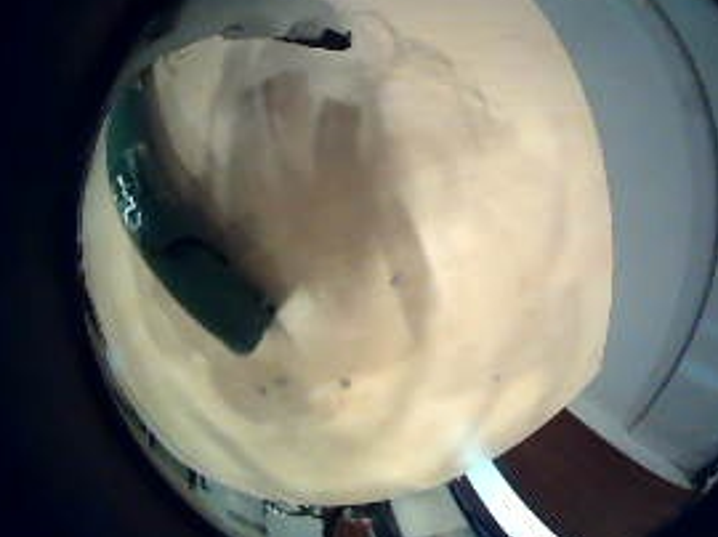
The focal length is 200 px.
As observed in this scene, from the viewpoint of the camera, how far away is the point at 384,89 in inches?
2.95

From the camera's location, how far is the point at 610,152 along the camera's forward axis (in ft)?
0.381

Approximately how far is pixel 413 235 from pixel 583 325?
0.676 feet

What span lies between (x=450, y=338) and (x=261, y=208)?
12.3 cm

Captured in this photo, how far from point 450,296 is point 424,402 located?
8.5 centimetres

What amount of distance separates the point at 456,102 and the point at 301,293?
127 millimetres

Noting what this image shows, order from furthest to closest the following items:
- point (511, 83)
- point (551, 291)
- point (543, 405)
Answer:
1. point (543, 405)
2. point (551, 291)
3. point (511, 83)

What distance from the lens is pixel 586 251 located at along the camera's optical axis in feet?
0.298

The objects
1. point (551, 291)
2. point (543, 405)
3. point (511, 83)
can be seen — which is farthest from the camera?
point (543, 405)

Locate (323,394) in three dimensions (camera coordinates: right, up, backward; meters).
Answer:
(-0.028, -0.079, -0.122)

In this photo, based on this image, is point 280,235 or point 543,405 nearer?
point 280,235

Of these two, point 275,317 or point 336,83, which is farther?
point 275,317

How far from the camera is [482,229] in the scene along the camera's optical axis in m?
0.091

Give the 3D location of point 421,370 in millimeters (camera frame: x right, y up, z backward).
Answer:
(34, -65, -116)

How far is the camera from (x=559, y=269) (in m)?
0.096

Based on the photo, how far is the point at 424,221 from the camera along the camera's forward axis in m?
0.091

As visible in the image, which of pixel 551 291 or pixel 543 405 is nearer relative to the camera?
pixel 551 291

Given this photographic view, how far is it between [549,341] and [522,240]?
4.13 inches

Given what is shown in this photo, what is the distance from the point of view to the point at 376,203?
90mm

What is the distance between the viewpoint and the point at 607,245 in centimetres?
8.8

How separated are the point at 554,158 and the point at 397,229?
0.395 feet

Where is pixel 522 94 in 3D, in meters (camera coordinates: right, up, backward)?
(0.092, 0.110, -0.065)

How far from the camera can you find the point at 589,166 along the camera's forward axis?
7.1 cm
